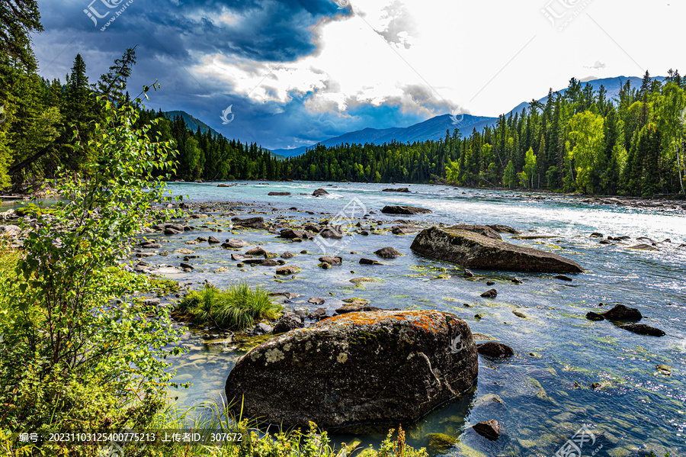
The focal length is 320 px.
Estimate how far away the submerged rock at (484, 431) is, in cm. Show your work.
Opposite edges: (472, 427), (499, 427)
Actual size ~ 35.5 cm
Size in pixels = 499 - 472 = 27 px
Depth = focal length * actual size / size in pixels = 320 * 35.5 / 27 = 420.7 cm
